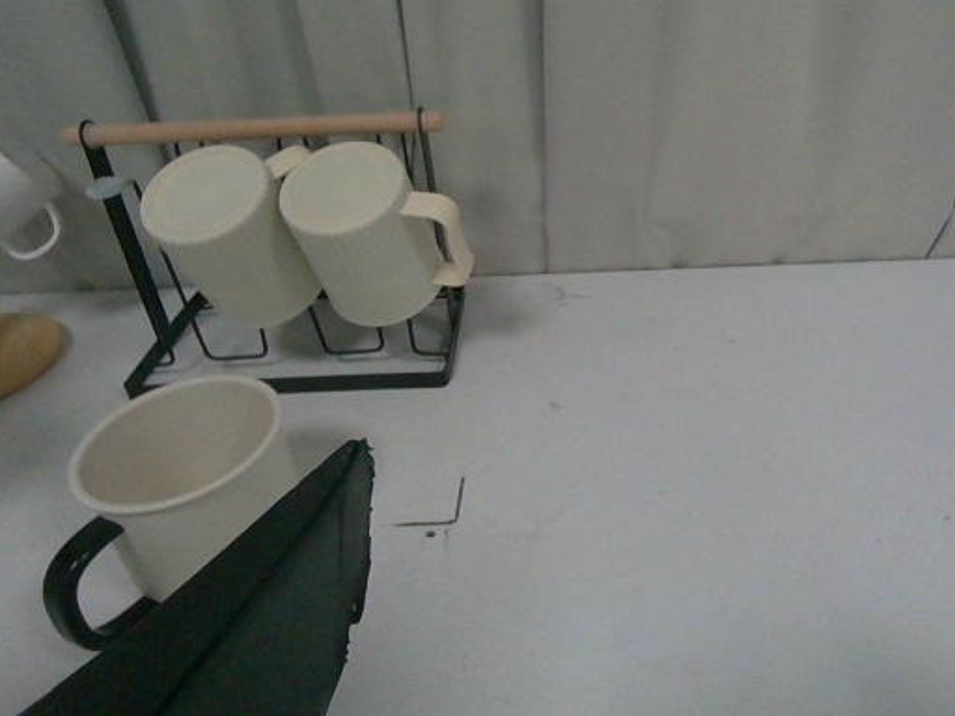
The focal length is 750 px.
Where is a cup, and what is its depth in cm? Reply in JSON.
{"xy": [179, 472], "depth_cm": 40.2}
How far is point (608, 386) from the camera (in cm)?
52.2
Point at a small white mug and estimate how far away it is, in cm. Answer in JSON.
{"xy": [207, 207], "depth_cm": 42.5}
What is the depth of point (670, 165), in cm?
58.8
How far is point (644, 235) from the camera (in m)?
0.636
